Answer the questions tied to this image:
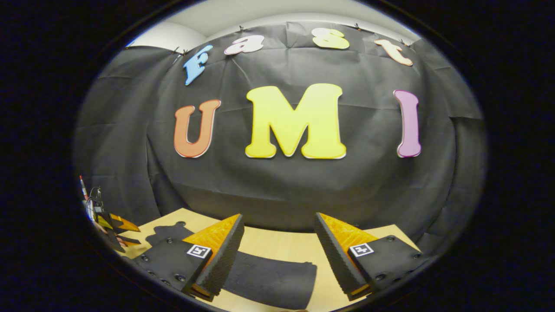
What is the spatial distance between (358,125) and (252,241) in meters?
0.65

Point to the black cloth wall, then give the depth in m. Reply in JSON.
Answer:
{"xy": [282, 190], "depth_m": 0.511}

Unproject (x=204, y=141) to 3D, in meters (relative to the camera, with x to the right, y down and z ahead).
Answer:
(-0.329, -0.091, 0.558)

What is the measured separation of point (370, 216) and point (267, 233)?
465 mm

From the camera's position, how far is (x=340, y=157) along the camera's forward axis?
1.497 feet

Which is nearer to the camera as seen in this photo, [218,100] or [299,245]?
[299,245]

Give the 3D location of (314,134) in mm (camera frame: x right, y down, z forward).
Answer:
(127, -99, 470)

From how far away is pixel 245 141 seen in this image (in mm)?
532

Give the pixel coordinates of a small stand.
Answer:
(96,203)

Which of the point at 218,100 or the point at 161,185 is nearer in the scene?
the point at 218,100

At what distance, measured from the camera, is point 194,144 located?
22.16 inches

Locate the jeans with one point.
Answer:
(273,279)

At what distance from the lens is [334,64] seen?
44.0 centimetres

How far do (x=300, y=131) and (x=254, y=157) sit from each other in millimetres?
202

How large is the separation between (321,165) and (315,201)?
159 mm

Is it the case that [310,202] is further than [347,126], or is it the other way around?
[310,202]

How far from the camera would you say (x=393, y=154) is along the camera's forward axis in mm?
405

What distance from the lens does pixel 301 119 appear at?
0.48m

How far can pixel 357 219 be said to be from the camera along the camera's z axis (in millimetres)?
484

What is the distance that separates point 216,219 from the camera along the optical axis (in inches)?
23.42
